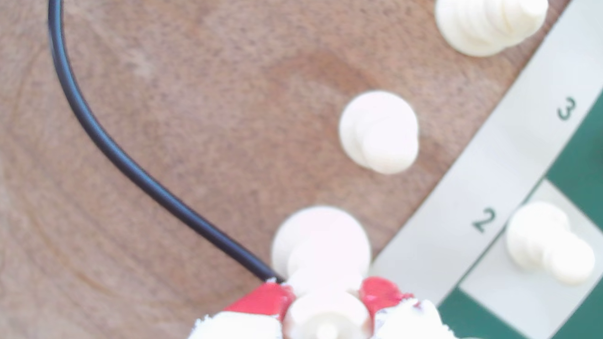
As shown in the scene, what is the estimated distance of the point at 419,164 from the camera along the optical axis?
0.138 m

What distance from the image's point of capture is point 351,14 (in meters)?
0.130

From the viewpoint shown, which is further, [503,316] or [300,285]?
[503,316]

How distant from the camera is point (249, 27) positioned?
0.434 ft

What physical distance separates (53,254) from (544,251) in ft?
0.434

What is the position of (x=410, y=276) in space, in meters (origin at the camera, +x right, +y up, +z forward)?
(0.028, -0.028, 0.143)

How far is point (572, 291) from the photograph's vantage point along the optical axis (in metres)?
0.142

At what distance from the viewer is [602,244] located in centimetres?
13.9

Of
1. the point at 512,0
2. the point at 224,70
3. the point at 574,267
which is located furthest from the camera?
the point at 224,70

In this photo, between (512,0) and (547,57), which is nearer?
(512,0)

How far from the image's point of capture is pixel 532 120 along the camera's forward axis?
0.133m

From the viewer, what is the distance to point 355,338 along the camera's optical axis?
0.347 ft

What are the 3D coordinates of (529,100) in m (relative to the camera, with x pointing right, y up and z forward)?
(0.057, 0.018, 0.132)

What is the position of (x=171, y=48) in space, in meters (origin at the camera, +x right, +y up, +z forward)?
(-0.032, 0.030, 0.134)

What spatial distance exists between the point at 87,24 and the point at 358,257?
91mm

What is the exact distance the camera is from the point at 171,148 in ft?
0.459

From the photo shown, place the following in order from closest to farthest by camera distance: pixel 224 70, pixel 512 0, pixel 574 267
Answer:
pixel 512 0 < pixel 574 267 < pixel 224 70

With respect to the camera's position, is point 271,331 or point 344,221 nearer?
point 271,331

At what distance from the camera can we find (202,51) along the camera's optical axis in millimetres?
134

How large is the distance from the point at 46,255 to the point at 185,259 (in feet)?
0.145

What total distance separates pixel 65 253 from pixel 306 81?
84 mm

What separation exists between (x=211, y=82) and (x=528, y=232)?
8.6 centimetres

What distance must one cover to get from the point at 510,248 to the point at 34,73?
0.445 ft
